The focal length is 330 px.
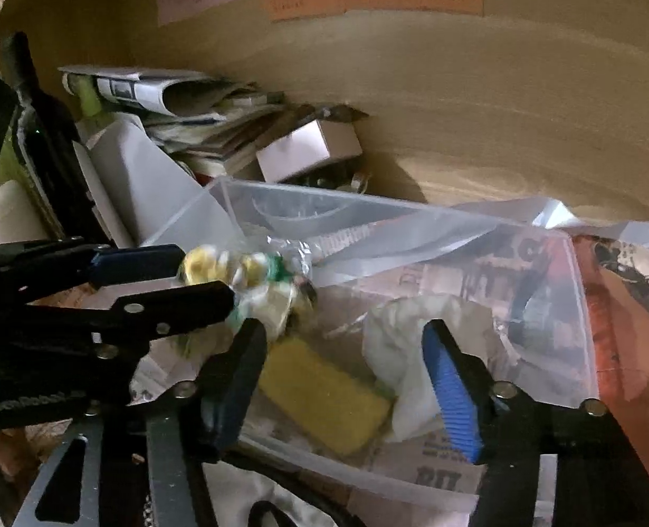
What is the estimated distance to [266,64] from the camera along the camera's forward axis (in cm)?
29.1

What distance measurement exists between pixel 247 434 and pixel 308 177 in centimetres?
22.3

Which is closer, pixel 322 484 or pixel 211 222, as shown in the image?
pixel 322 484

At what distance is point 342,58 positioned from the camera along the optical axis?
10.03 inches

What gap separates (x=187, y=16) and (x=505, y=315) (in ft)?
1.49

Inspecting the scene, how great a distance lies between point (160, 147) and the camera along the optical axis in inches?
10.12

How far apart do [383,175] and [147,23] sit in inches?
15.28

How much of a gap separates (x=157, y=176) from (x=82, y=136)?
0.314 ft

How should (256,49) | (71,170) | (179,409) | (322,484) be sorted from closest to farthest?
(179,409) < (322,484) < (71,170) < (256,49)

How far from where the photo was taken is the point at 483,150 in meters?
0.25

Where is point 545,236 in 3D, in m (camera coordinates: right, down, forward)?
(0.135, -0.015, 0.165)

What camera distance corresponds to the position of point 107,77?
0.736ft

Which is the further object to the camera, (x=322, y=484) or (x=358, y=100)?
(x=358, y=100)

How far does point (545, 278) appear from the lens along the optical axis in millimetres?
179

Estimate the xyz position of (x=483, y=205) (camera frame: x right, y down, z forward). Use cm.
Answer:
(14.7, -5.3, 27.4)

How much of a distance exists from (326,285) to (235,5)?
0.994 ft

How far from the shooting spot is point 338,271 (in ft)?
0.84

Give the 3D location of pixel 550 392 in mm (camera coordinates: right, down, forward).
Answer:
(139, 83, 156)

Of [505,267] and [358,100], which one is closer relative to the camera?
[505,267]

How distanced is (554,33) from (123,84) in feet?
1.19

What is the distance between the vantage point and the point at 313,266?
26.3cm

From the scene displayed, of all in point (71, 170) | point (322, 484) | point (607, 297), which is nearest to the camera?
point (322, 484)

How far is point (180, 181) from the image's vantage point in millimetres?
267
